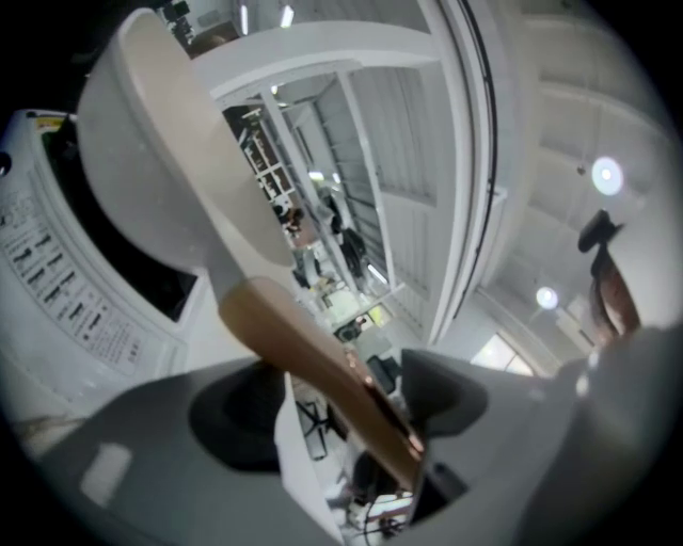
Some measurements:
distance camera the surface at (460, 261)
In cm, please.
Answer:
189.4 cm
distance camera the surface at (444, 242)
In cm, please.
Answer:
166.7 cm
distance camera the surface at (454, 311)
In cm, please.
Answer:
280.2 cm
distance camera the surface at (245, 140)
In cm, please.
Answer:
84.6 cm
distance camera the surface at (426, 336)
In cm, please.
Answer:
355.8 cm
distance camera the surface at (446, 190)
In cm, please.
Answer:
126.0 cm
